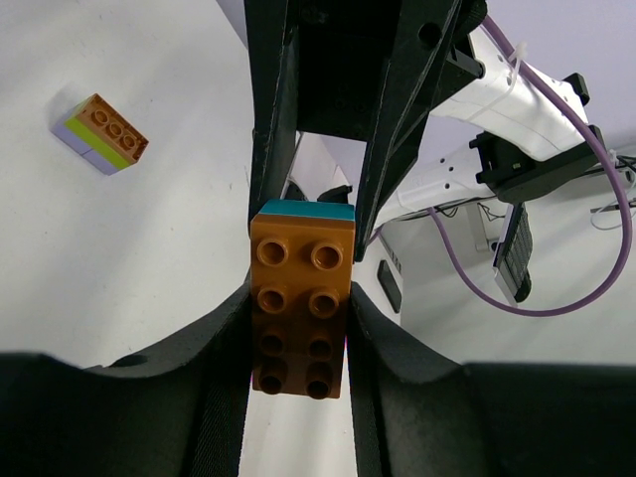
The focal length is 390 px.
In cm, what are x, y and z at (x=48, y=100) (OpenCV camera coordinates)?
(-25.8, -13.5, 37.0)

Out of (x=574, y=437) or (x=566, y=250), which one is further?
(x=566, y=250)

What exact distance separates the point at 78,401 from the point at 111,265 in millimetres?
397

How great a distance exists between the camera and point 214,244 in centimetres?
52.7

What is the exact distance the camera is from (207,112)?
569 millimetres

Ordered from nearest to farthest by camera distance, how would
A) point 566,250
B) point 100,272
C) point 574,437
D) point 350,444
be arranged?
point 574,437, point 100,272, point 350,444, point 566,250

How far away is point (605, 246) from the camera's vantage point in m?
1.04

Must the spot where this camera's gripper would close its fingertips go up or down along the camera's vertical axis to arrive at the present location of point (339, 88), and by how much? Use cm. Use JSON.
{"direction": "up", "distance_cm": 8.6}

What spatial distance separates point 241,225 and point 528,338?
1332 millimetres

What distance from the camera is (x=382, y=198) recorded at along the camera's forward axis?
0.533 ft

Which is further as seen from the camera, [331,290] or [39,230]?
[39,230]

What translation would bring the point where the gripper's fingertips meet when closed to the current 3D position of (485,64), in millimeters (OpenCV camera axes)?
(136, -153, 147)

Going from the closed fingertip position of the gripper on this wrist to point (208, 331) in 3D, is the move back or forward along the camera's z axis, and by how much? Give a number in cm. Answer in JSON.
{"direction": "back", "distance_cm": 5.5}

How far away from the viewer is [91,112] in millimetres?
356

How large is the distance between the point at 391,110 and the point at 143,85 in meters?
0.44

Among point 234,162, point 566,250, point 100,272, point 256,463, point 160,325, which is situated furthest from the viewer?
point 566,250

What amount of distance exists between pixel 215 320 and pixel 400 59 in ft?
0.34

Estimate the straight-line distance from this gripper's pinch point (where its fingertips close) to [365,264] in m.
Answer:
0.85

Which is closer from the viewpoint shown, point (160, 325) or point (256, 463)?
point (160, 325)

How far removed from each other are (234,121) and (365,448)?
0.60 meters

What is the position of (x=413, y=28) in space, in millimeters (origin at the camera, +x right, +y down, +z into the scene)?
(32, -70, 128)

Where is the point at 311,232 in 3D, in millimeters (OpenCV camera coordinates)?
(-1, -3, 113)

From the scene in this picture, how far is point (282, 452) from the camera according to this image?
1.869ft

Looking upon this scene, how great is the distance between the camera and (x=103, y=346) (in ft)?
1.21

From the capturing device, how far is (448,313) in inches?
57.76

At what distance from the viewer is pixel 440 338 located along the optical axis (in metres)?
1.61

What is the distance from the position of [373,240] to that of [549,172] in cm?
59.0
